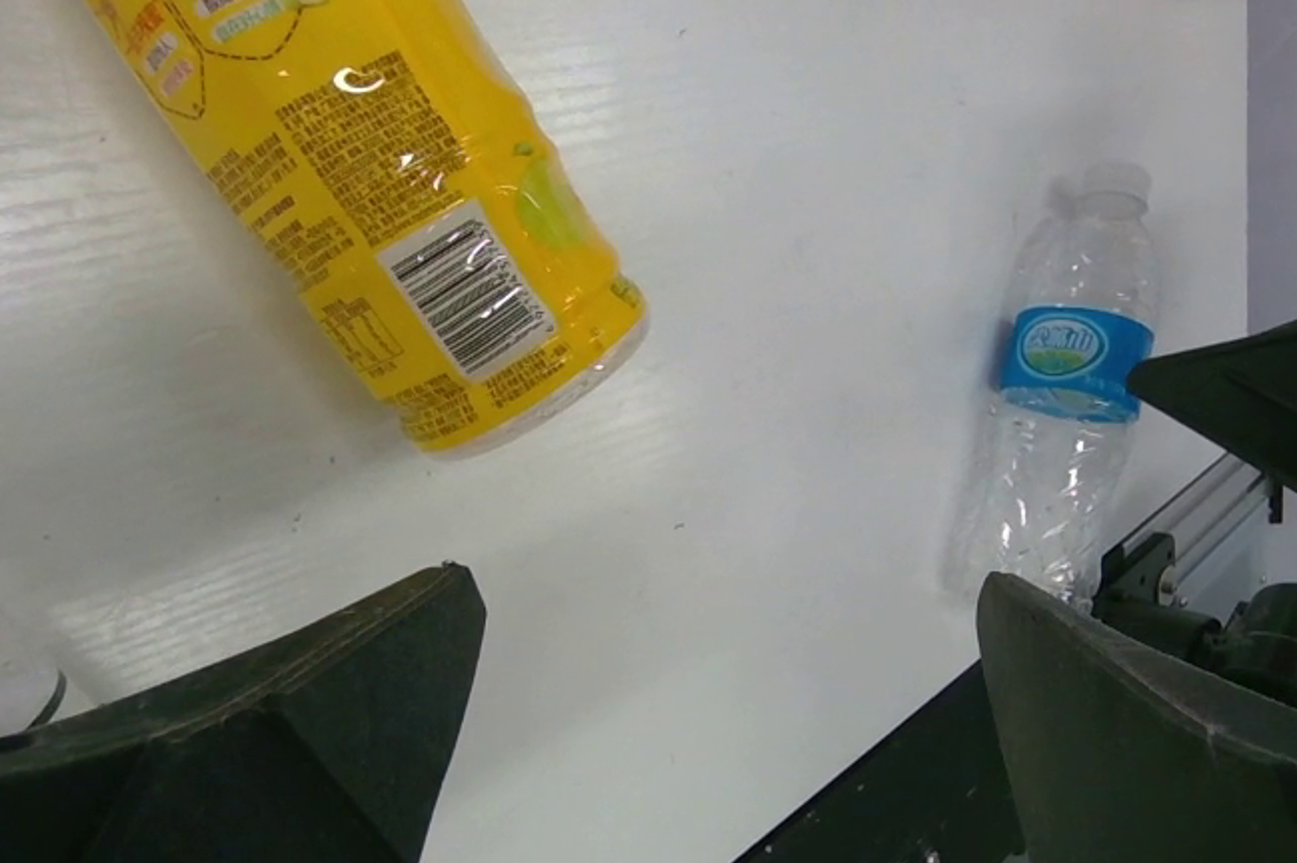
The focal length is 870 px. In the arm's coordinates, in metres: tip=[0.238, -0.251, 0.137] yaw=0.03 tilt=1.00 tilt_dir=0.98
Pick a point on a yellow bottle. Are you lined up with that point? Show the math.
Yellow bottle: pixel (344, 108)
Spot straight below the gripper: (432, 499)
Offset right in the image ~ -0.038 m
Offset up in the image ~ 0.085 m
Image right, in the arm's axes = (cos(yaw), sin(yaw)) = (cos(0.03), sin(0.03)) = (1.000, 0.030)
Image up, in the arm's axes = (-sin(yaw), cos(yaw)) = (-0.030, 1.000)
Move = offset right * image right + offset up * image up = -0.038 * (1.000, 0.030) + 0.085 * (-0.030, 1.000) = (-0.041, 0.084) m
Target = tip + move = (0.238, -0.251) + (-0.041, 0.084) = (0.197, -0.167) m
Distance to move = sqrt((-0.041)**2 + 0.084**2) = 0.093 m
Lined up (within 0.02 m)? 0.093 >= 0.02, so no
